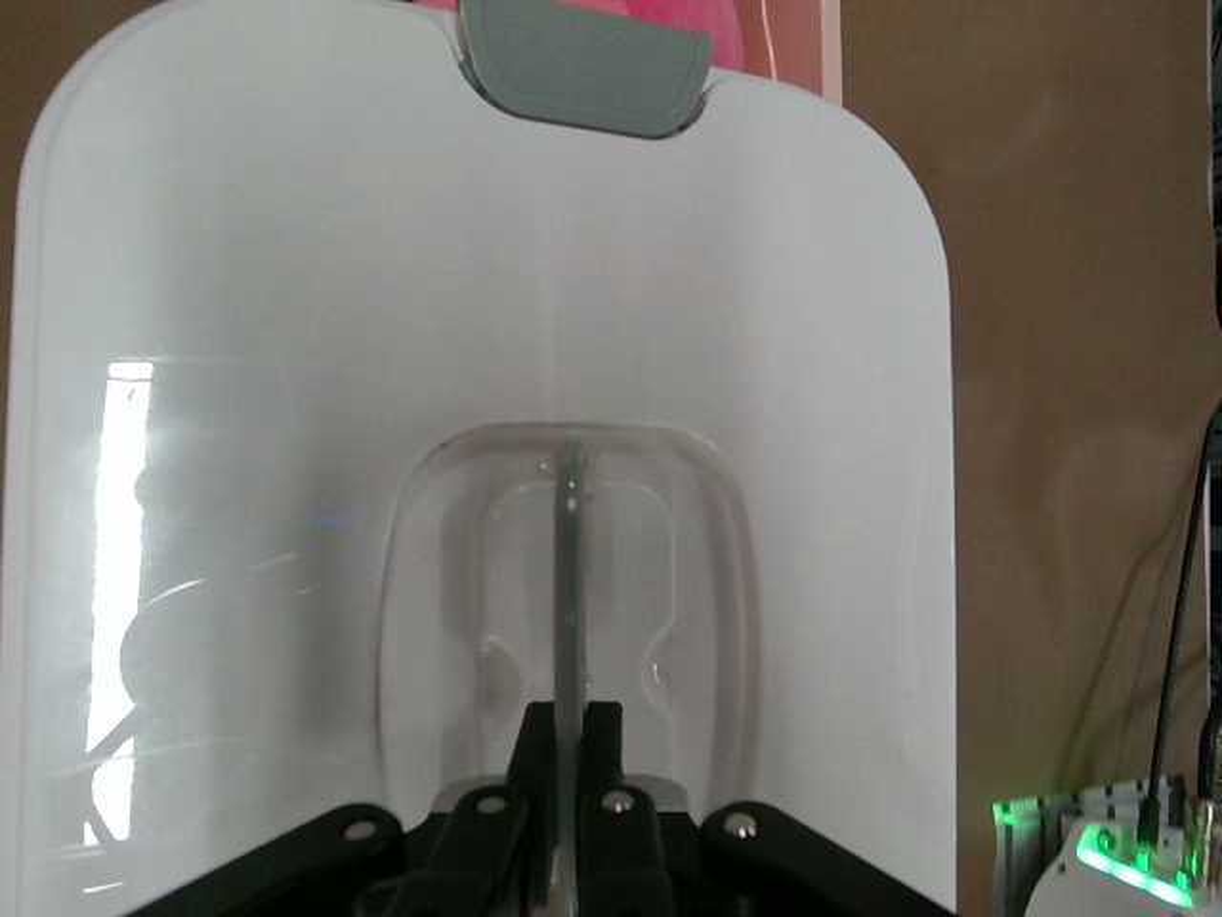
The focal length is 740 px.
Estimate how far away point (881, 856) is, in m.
0.210
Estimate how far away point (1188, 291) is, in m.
0.671
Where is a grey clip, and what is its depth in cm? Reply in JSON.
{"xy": [554, 62], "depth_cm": 20.3}
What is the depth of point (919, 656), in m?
0.215
